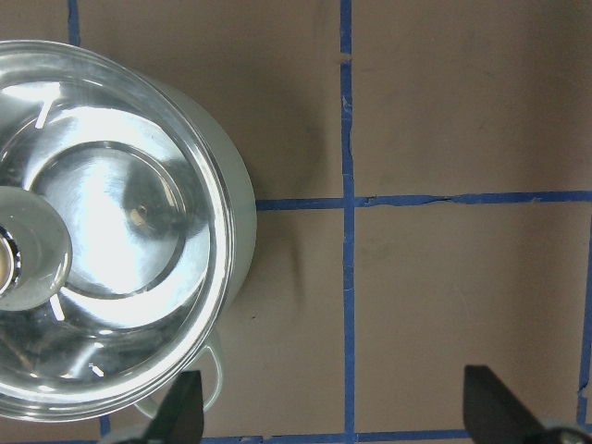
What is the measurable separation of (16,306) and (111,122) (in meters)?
0.156

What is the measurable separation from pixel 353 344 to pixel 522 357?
166 mm

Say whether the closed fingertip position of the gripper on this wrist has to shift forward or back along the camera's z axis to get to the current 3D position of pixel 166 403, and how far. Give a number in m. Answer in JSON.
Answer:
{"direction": "back", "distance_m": 0.038}

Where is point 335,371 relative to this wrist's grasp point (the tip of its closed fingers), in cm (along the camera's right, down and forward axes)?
(2.2, 8.9, 25.9)

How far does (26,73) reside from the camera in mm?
264

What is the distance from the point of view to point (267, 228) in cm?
39.9

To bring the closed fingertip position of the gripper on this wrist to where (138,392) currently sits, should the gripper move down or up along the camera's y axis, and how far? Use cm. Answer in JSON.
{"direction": "down", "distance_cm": 5.4}

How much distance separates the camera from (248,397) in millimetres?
421

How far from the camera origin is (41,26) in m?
0.375

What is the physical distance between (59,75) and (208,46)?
14.8 centimetres

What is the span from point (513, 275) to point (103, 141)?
0.383 metres

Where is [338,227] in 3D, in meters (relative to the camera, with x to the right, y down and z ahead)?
(0.034, 0.008, 0.400)

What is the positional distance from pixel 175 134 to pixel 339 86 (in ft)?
0.579

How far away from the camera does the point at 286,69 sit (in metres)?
0.381

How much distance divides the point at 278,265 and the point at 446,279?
16.0 cm

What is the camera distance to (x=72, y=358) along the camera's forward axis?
31.6 cm

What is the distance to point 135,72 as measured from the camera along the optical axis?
253 mm

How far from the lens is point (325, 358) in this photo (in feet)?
1.367

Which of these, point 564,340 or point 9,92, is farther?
point 564,340

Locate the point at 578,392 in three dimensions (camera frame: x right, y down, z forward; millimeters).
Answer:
(277, 174, 424)

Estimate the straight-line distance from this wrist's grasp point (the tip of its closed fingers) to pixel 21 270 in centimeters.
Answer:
16.5

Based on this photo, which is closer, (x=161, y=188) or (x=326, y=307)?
(x=161, y=188)

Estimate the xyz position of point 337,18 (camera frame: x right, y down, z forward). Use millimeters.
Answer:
(31, -176, 376)

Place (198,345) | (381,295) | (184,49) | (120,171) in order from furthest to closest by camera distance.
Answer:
(381,295) > (184,49) > (120,171) > (198,345)

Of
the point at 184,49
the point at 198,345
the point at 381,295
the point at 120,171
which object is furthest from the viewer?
the point at 381,295

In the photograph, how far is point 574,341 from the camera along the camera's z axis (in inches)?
16.41
